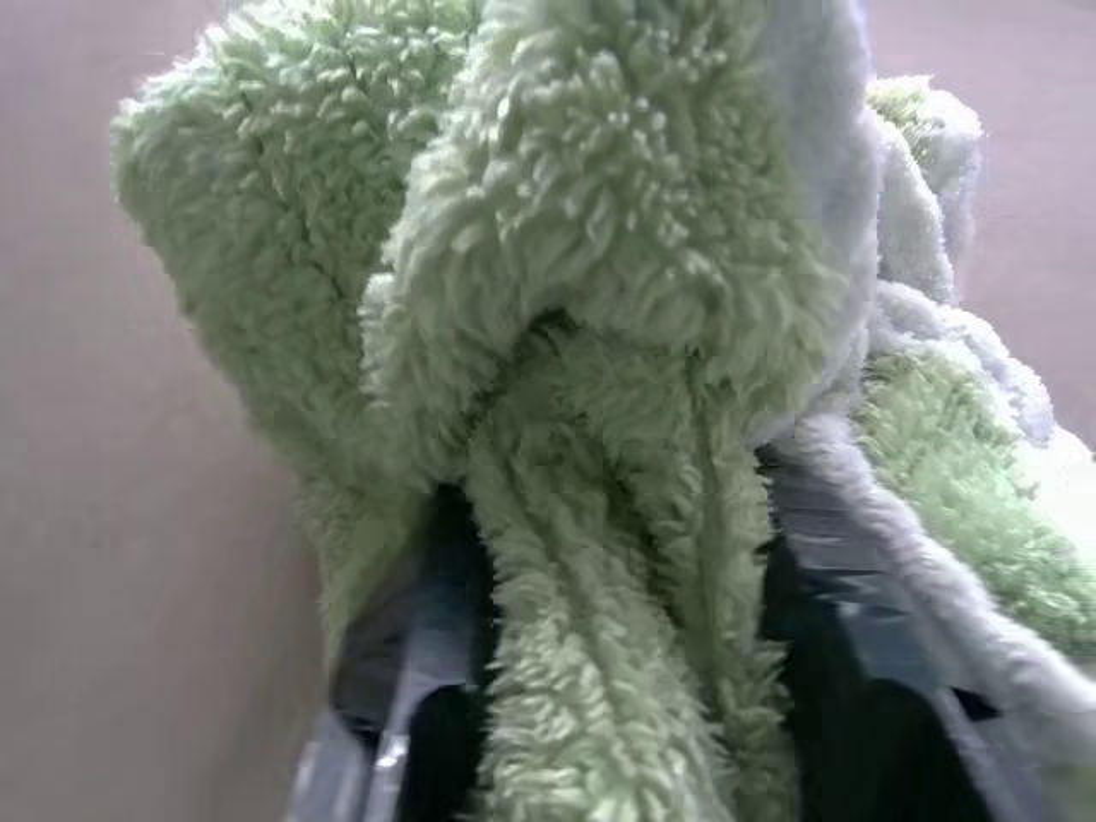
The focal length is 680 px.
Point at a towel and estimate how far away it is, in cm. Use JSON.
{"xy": [550, 256], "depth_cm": 6.0}
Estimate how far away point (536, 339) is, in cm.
6.7
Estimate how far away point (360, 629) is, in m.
0.063
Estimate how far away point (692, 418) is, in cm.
6.5
